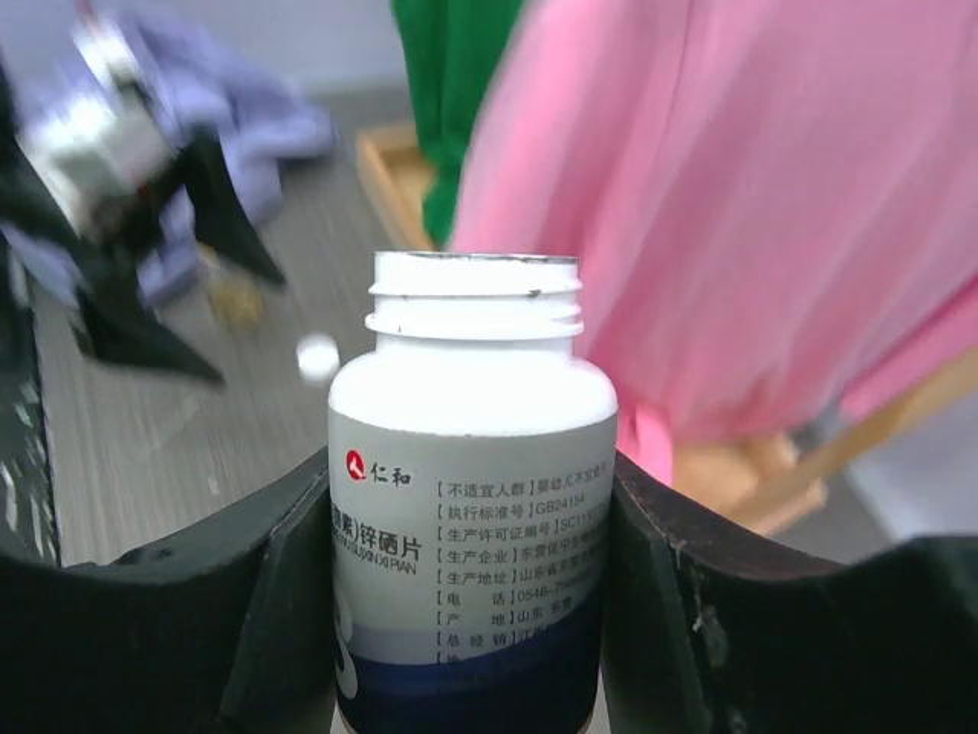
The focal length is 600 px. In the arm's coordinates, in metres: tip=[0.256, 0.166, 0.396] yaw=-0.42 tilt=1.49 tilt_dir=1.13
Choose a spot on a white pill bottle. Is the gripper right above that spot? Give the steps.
White pill bottle: pixel (474, 428)
Spot straight below the gripper: (472, 445)
Offset right in the image ~ -0.012 m
Offset up in the image ~ -0.030 m, ignoring height (the point only appears above the landing spot because of the viewpoint)
Image right, in the arm's axes = (cos(yaw), sin(yaw)) = (cos(-0.42), sin(-0.42)) = (0.913, -0.408)
Image up, in the arm's axes = (-sin(yaw), cos(yaw)) = (0.408, 0.913)
Move = offset right * image right + offset up * image up = -0.012 * (0.913, -0.408) + (-0.030) * (0.408, 0.913) = (-0.023, -0.022) m
Goal = tip + move = (0.256, 0.166) + (-0.023, -0.022) = (0.233, 0.144) m
Length of the move = sqrt((-0.023)**2 + (-0.022)**2) = 0.032 m
Lined up (within 0.02 m)? 0.032 >= 0.02, so no
